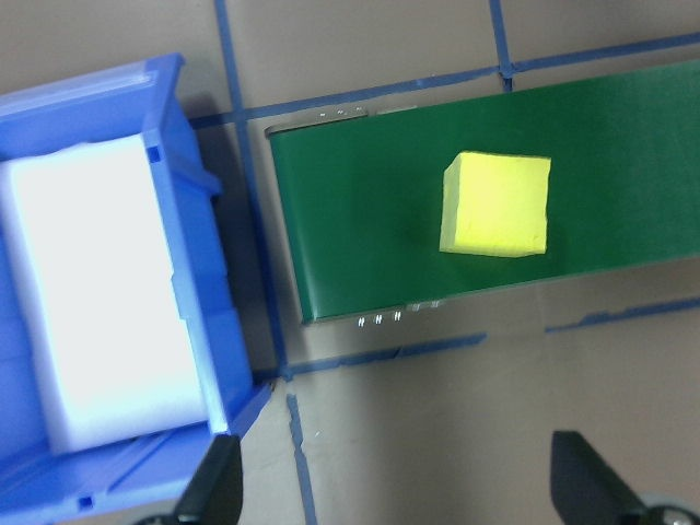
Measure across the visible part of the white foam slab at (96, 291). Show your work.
Real span ≈ 24.5 cm
Opposite edges: (64, 150), (130, 437)
Span in pixels = sqrt((130 - 64)^2 + (437 - 150)^2) = 294 px
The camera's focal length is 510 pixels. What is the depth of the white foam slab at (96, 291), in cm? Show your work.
Distance from the camera = focal length * real span / span in pixels = 510 * 24.5 / 294 = 42.5 cm
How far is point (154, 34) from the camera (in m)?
0.46
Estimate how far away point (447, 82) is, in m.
0.45
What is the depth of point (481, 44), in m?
0.45
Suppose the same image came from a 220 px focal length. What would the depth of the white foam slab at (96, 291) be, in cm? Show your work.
Distance from the camera = focal length * real span / span in pixels = 220 * 24.5 / 294 = 18.3 cm
